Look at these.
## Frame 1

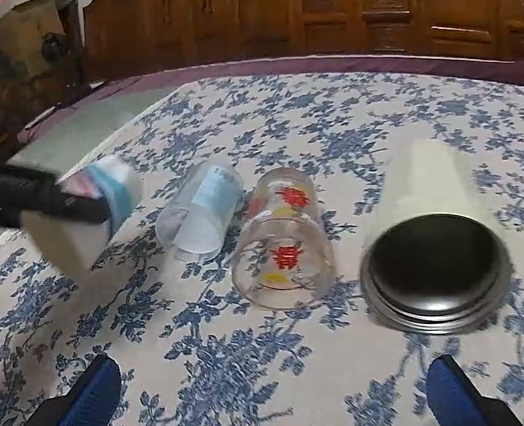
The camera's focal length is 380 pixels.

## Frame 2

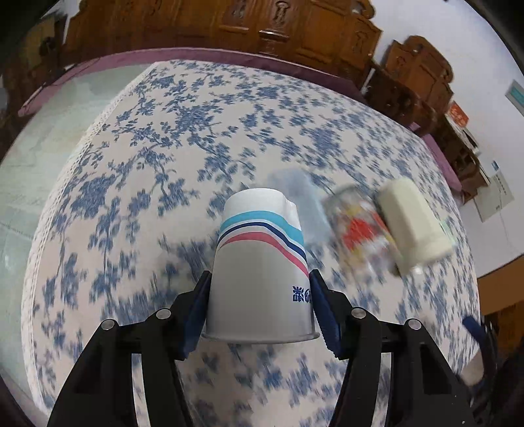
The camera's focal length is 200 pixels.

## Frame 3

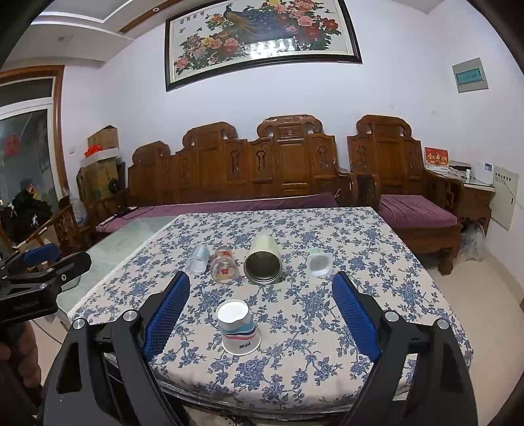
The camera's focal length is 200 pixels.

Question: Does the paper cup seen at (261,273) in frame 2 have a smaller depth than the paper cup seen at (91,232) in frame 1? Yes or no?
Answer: Yes

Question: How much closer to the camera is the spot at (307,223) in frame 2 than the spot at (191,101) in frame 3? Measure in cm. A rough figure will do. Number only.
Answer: 137

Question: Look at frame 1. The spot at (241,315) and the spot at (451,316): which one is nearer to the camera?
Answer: spot at (451,316)

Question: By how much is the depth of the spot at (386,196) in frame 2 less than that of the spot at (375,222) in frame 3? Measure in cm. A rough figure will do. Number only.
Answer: 46

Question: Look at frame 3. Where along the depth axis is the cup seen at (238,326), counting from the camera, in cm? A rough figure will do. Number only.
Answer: 27

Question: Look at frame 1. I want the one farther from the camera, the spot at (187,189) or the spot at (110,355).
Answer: spot at (187,189)

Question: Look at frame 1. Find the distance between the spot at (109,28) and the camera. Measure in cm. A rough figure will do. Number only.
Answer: 166

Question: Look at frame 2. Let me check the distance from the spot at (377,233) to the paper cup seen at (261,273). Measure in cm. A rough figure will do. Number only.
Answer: 16

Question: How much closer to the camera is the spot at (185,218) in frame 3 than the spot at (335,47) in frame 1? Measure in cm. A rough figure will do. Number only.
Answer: 26

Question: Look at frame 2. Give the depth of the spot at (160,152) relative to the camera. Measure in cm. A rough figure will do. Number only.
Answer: 24

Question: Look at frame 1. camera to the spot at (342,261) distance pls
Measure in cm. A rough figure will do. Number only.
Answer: 29

